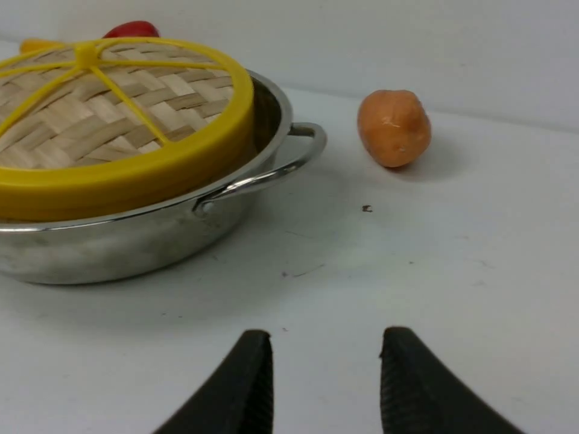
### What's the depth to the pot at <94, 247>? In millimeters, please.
I'd say 294 millimeters.

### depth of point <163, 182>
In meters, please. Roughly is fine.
I'd say 0.30 meters.

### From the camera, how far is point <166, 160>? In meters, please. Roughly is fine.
Approximately 0.30 meters.

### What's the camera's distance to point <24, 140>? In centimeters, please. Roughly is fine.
Its depth is about 31 centimeters.

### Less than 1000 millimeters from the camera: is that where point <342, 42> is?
Yes

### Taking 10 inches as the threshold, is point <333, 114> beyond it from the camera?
Yes

